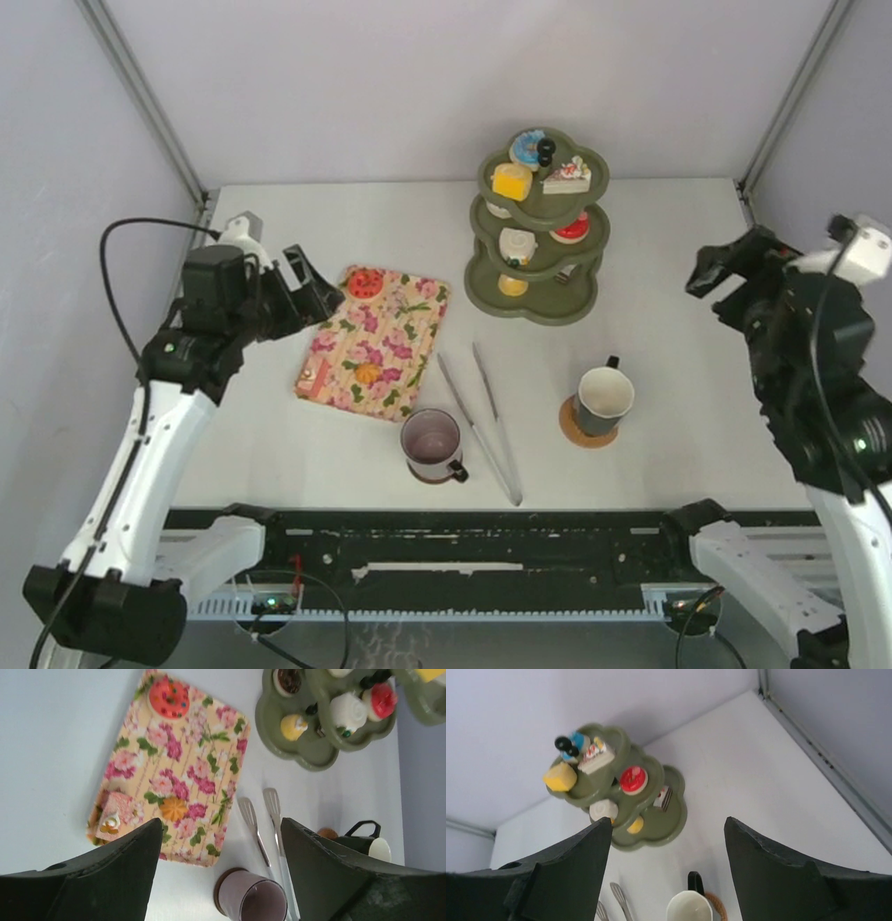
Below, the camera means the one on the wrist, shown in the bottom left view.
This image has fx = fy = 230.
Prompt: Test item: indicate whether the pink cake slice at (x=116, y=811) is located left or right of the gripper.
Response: My answer: left.

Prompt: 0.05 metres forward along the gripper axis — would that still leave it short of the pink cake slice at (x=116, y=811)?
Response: yes

